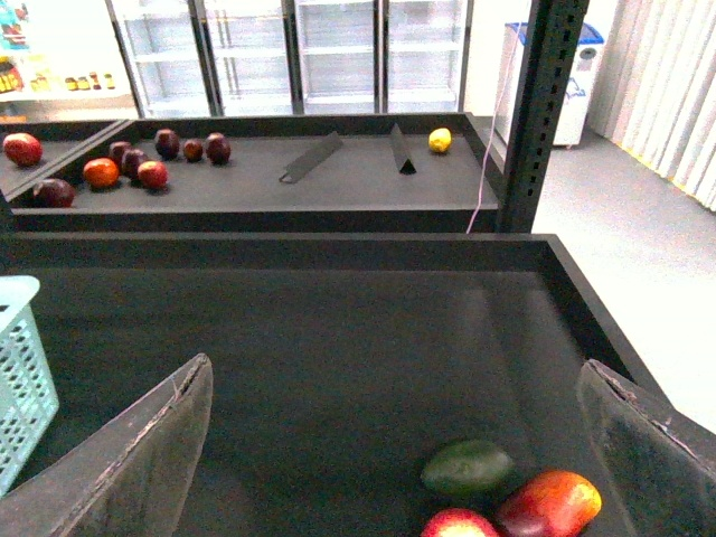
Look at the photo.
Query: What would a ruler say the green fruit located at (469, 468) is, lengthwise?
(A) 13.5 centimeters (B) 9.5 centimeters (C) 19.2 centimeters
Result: B
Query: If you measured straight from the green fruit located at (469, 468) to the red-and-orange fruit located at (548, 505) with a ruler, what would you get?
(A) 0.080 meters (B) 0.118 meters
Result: A
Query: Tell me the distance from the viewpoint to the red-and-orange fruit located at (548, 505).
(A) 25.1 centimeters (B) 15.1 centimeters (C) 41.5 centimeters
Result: C
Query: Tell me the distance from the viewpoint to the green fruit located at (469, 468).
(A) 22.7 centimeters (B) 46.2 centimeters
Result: B
